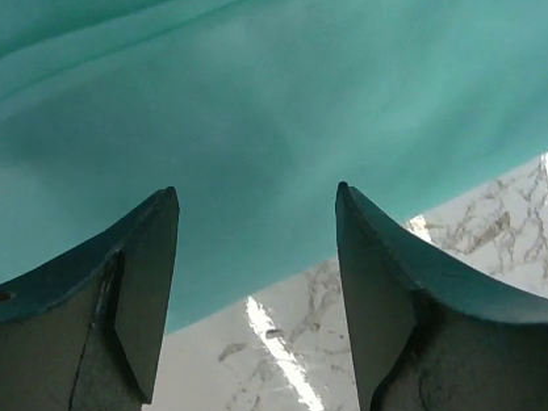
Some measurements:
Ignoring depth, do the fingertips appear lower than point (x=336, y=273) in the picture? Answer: No.
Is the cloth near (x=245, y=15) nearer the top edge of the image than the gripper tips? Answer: Yes.
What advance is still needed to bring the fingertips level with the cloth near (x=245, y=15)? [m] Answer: About 0.055 m along the axis.
